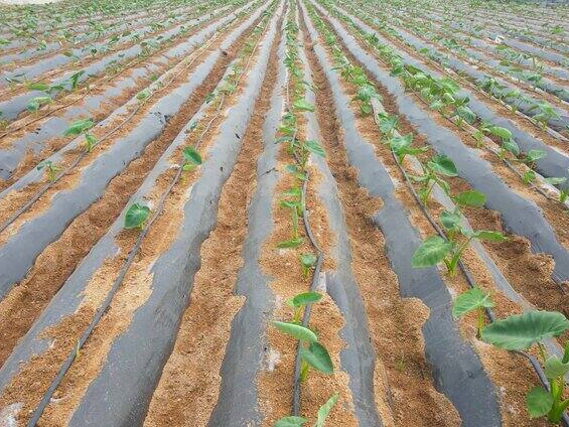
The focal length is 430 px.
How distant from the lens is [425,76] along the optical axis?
8.99 metres

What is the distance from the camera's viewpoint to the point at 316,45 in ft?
53.9

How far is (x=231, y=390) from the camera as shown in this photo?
3039 mm

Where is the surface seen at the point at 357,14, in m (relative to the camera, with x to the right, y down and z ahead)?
(4.24, -11.59, 24.86)

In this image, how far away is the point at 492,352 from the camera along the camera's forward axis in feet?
10.5

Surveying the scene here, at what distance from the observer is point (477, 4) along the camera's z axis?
3062 cm

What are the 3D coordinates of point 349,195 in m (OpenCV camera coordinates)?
(0.94, -0.25, 6.08)

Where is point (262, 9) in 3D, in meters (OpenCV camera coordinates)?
(-1.56, -14.59, 30.87)

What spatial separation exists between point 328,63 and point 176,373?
11.7 m

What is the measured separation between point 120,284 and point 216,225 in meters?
1.46

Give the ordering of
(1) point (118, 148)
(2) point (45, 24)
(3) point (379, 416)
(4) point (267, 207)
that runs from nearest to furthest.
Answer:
(3) point (379, 416), (4) point (267, 207), (1) point (118, 148), (2) point (45, 24)

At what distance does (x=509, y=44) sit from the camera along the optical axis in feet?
53.5

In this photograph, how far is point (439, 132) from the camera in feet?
24.4

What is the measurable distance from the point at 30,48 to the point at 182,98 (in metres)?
7.32

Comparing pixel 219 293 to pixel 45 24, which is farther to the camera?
pixel 45 24

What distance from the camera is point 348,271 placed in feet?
14.1

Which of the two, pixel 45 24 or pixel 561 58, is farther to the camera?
pixel 45 24

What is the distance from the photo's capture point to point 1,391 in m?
3.15

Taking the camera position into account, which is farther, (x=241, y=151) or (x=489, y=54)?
(x=489, y=54)

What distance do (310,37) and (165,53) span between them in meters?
8.01

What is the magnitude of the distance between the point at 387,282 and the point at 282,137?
329 centimetres

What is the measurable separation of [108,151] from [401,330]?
520 cm

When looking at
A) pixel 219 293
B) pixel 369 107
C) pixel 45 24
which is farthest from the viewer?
pixel 45 24
